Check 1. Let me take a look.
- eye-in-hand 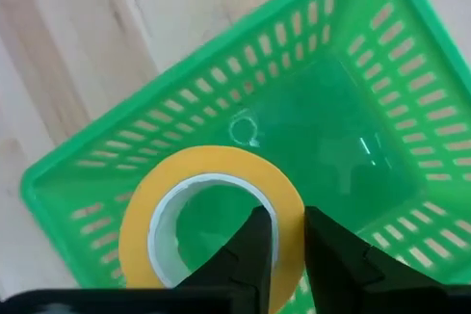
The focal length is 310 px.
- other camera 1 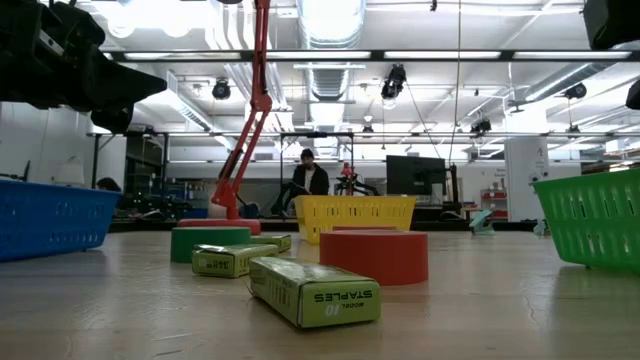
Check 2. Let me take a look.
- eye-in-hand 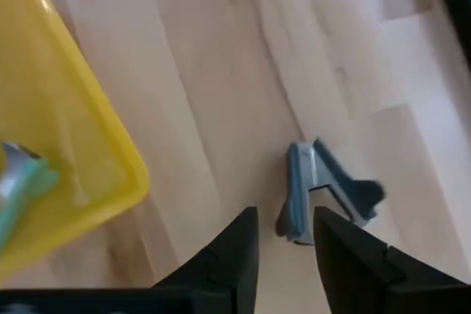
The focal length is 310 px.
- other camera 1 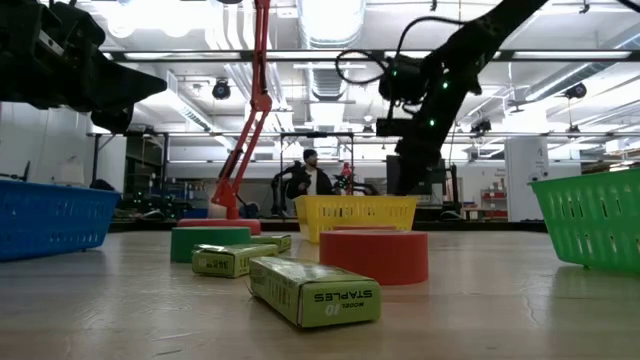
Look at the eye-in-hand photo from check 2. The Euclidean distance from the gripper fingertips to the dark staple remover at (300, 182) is 54 mm.
